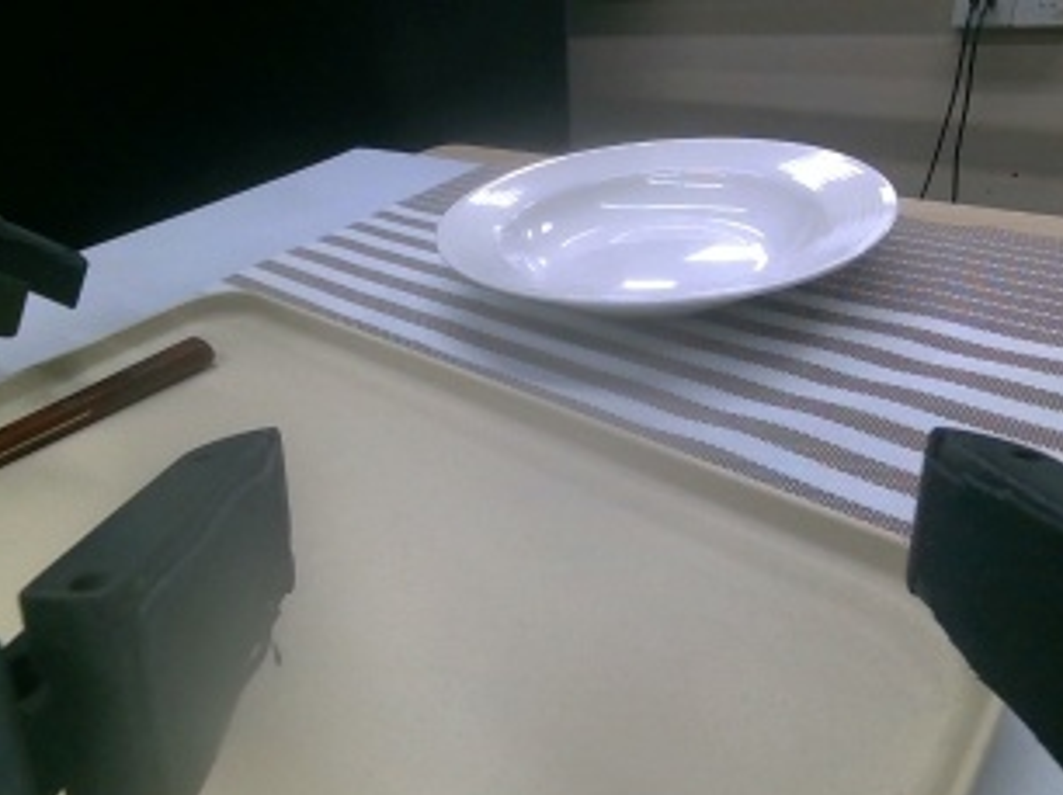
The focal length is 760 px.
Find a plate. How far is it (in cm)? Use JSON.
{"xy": [686, 223], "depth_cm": 40.4}
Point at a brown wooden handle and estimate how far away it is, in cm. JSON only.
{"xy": [182, 359], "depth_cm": 33.7}
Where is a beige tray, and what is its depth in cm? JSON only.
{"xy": [609, 647], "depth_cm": 19.1}
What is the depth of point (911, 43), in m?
1.305
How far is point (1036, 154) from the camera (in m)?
1.284
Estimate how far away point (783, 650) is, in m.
0.183
